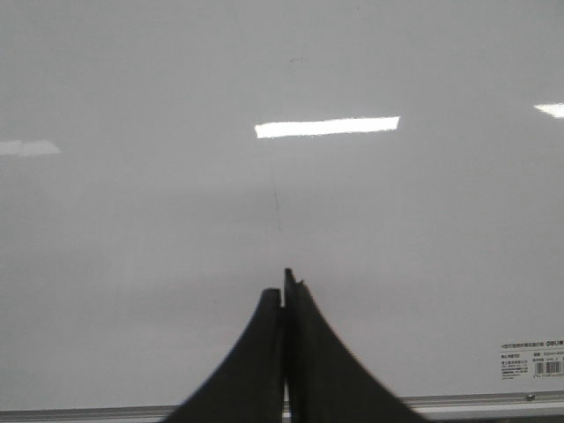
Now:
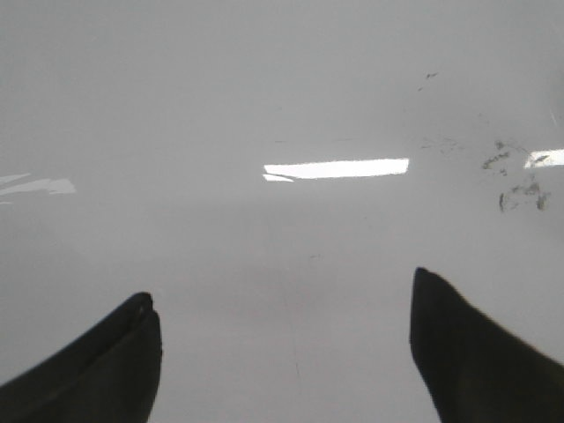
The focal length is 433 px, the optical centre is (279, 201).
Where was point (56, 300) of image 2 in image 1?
out of view
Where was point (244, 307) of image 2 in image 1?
[208, 126]
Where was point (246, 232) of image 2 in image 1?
[208, 30]
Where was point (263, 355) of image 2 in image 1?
[232, 184]
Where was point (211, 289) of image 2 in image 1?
[166, 104]
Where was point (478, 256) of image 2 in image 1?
[496, 51]
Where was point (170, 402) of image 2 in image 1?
[123, 244]
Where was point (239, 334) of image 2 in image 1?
[203, 159]
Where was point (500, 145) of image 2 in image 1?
out of view
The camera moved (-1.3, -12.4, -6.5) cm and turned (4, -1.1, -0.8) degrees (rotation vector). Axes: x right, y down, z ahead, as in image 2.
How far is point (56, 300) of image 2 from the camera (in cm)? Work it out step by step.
In image 1: out of view, so can't triangulate
Estimated depth: about 38.4 cm
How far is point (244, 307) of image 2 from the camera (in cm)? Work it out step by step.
In image 1: (208, 126)
Lens distortion: small
With the camera's turn undone = (208, 126) rotated by (-4, 1.1, 0.8) degrees = (218, 156)
Shift in y = 156 - 307 = -151 px
Pixels from centre = 156 - 201 = -45 px
Depth = (focal length * move down - pixels from centre * move ahead) / shift = (433 * (-12.4) - (-45) * (-6.5)) / (-151) = (-5369.2 - 292.5) / (-151) = -5661.7 / (-151) = 37.5 cm
